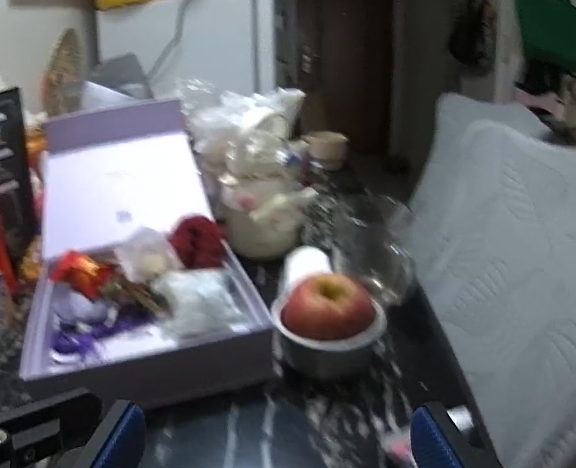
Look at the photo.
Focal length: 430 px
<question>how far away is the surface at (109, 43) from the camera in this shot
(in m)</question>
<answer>I'd say 1.079 m.</answer>
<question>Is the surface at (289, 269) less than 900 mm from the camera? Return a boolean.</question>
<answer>true</answer>
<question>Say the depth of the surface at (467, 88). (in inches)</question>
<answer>Maybe 90.6 in.</answer>
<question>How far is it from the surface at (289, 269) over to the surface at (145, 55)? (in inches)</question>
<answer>About 35.7 in.</answer>
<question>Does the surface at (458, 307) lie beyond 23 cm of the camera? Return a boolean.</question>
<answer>true</answer>
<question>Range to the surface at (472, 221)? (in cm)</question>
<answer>It's 56.6 cm away.</answer>
